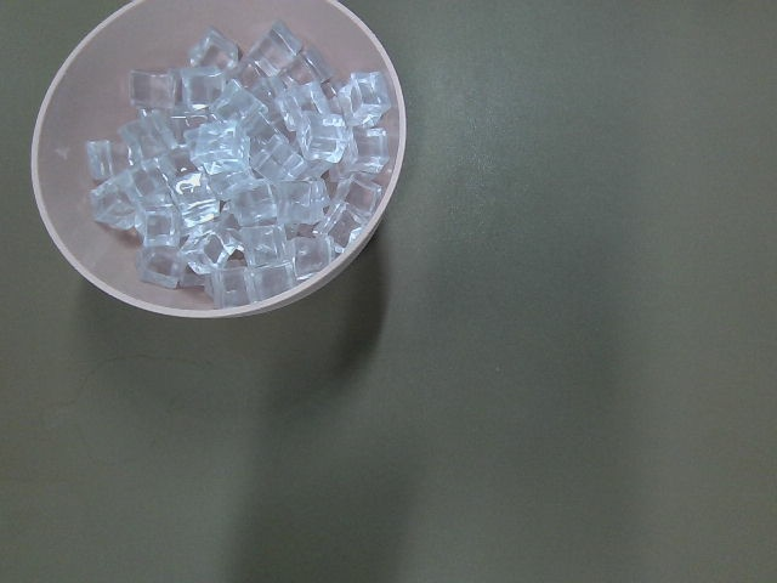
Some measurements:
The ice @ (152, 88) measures 3 centimetres across.
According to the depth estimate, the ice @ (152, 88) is 34 centimetres from the camera.
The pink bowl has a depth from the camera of 34 centimetres.
